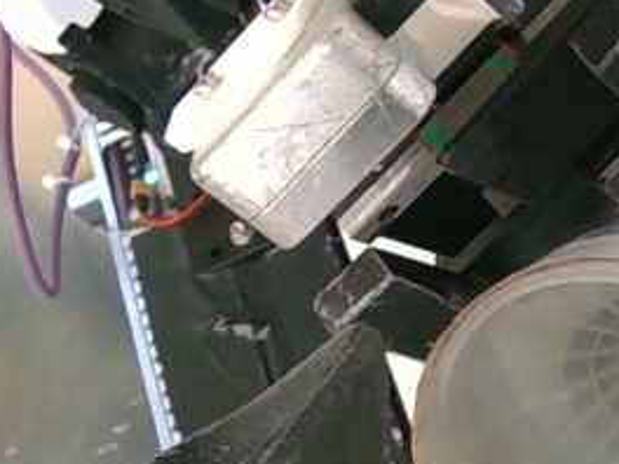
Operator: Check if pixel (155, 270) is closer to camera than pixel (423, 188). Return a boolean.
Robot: False
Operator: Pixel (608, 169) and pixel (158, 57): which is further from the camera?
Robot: pixel (158, 57)
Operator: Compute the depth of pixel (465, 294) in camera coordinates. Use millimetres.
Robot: Roughly 247 millimeters from the viewpoint.
